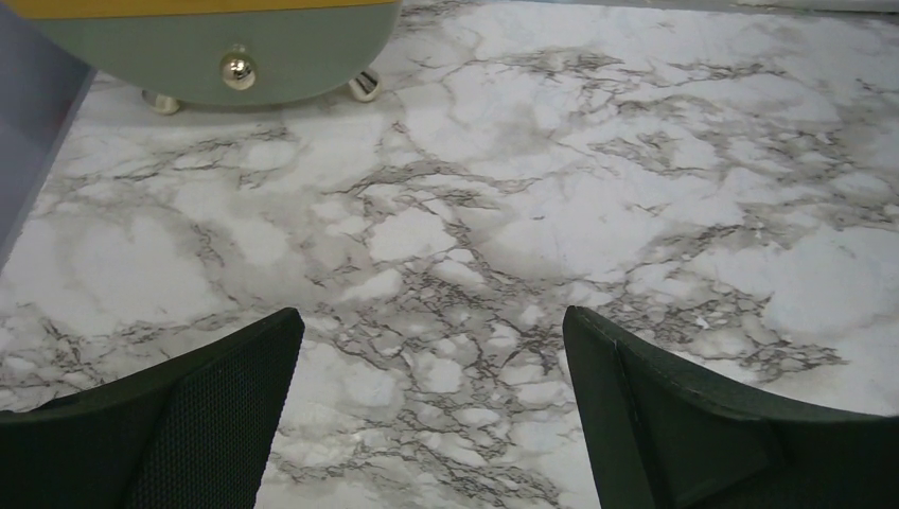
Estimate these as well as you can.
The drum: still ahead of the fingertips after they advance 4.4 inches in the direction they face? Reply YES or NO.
YES
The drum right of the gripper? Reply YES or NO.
NO
